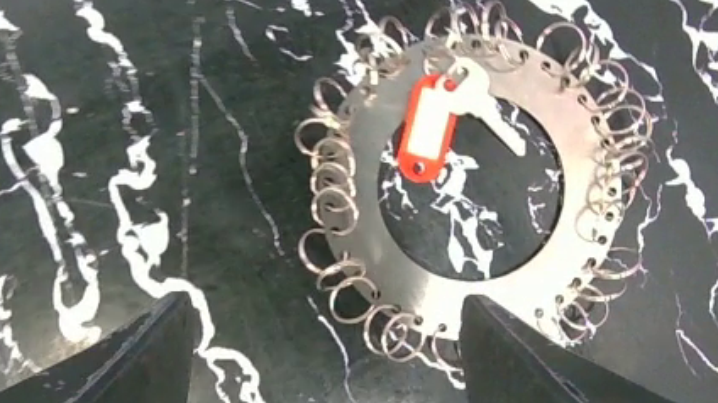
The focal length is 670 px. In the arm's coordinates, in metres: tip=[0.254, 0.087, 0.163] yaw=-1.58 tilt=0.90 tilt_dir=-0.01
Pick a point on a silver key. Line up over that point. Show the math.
Silver key: pixel (471, 99)
Where the gripper would land: (331, 275)
Gap right in the picture ≈ 0.064 m
Gap up in the picture ≈ 0.080 m
Picture right, in the arm's axes = (cos(yaw), sin(yaw)) = (cos(-1.58), sin(-1.58)) = (-0.009, -1.000)
Picture up, in the arm's axes = (-sin(yaw), cos(yaw)) = (1.000, -0.009)
Move = gap right · picture right + gap up · picture up = 0.064 · (-0.009, -1.000) + 0.080 · (1.000, -0.009) = (0.079, -0.065) m
Target = tip + move = (0.254, 0.087) + (0.079, -0.065) = (0.333, 0.022) m
Length of the move = √(0.079² + (-0.065)²) = 0.102 m
Lined up before the move (within 0.02 m)? 0.102 ≥ 0.02, so no
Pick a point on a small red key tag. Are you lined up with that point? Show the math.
Small red key tag: pixel (430, 119)
Where the gripper would land: (331, 275)
Gap right in the picture ≈ 0.045 m
Gap up in the picture ≈ 0.070 m
Picture right, in the arm's axes = (cos(yaw), sin(yaw)) = (cos(-1.58), sin(-1.58)) = (-0.009, -1.000)
Picture up, in the arm's axes = (-sin(yaw), cos(yaw)) = (1.000, -0.009)
Move = gap right · picture right + gap up · picture up = 0.045 · (-0.009, -1.000) + 0.070 · (1.000, -0.009) = (0.070, -0.046) m
Target = tip + move = (0.254, 0.087) + (0.070, -0.046) = (0.324, 0.041) m
Length of the move = √(0.070² + (-0.046)²) = 0.084 m
Lined up (within 0.02 m)? 0.084 ≥ 0.02, so no
